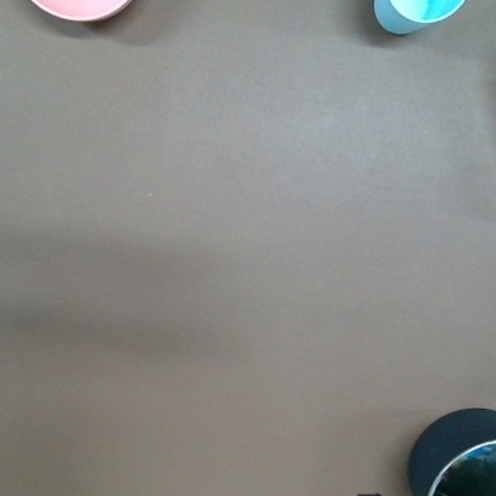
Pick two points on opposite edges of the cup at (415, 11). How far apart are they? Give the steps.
Real span ≈ 7.3 cm
Edge pixels: (375, 11), (455, 11)
Apparent span = 455 − 375 = 80 px
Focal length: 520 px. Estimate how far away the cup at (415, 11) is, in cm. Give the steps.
Distance = focal length × real span ÷ apparent span = 520 × 7.3 ÷ 80 = 47.5 cm
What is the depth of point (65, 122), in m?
0.55
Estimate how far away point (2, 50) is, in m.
0.54
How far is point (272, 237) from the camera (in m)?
0.58
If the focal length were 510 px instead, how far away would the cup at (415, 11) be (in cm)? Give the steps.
Distance = focal length × real span ÷ apparent span = 510 × 7.3 ÷ 80 = 46.5 cm
